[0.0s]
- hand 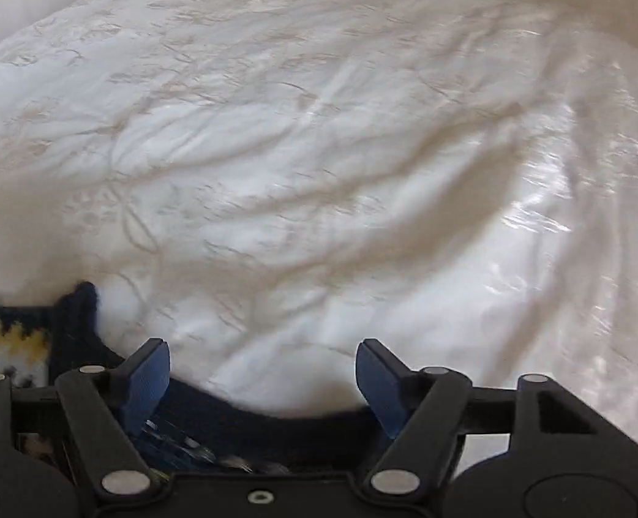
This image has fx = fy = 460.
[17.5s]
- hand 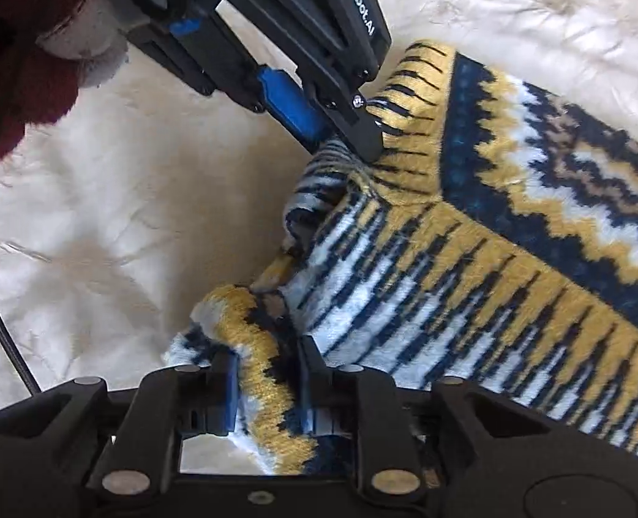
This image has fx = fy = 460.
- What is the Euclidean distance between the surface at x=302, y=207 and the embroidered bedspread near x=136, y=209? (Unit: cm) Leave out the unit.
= 8.1
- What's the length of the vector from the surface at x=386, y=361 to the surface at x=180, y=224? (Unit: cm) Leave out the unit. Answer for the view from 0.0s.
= 19.1
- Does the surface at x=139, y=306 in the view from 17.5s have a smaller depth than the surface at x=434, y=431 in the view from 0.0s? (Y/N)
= N
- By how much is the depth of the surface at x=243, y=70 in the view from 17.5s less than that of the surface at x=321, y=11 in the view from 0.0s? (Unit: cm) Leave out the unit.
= 37.0
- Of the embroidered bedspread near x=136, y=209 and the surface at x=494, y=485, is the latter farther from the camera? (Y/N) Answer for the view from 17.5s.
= N
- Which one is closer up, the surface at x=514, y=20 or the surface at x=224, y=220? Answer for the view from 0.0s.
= surface at x=224, y=220
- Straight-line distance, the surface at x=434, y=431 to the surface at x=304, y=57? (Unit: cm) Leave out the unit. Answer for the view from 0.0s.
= 43.8
